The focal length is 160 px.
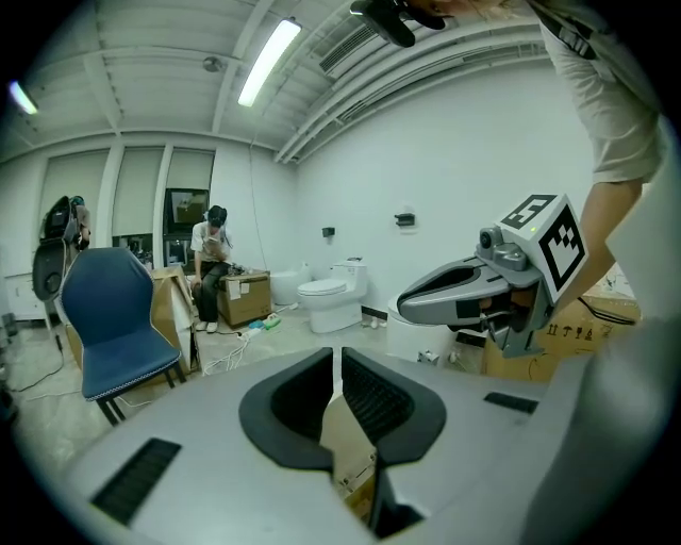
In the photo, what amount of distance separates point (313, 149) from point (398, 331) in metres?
3.038

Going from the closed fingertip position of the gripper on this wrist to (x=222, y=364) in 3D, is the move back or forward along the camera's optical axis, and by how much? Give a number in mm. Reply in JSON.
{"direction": "forward", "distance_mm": 811}

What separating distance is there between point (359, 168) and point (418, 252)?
4.295 feet

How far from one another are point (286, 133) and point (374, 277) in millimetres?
2959

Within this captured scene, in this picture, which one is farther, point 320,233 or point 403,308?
point 320,233

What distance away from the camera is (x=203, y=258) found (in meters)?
1.470

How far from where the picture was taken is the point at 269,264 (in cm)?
286.2

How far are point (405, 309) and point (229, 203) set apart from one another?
3118mm

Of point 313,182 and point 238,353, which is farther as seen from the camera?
point 313,182

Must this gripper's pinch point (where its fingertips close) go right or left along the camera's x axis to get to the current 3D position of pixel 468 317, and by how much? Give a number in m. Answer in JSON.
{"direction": "right", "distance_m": 0.102}

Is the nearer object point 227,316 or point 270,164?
point 227,316

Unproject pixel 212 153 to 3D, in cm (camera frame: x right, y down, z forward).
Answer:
(-224.5, -204.9, 204.3)

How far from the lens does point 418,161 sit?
1.337 meters

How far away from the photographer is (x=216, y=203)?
7.164 feet

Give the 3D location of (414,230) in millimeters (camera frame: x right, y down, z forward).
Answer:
(739, -386, 1485)

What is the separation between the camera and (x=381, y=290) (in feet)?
6.009

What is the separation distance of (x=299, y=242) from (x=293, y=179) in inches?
51.96

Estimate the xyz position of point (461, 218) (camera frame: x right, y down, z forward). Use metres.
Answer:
(1.041, -0.435, 1.158)

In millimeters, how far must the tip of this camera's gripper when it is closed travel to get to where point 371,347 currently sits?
1335

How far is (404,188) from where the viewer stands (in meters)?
1.494

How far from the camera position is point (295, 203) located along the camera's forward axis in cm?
307.3

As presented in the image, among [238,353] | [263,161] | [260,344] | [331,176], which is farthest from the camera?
[263,161]

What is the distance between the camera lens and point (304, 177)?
9.107 feet

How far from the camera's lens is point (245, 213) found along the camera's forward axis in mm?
2505

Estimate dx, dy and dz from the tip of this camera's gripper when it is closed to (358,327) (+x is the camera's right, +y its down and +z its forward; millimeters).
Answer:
(190, 562, 1543)

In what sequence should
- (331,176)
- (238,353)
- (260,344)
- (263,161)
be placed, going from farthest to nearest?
1. (263,161)
2. (331,176)
3. (260,344)
4. (238,353)

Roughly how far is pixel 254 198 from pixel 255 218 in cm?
37.4
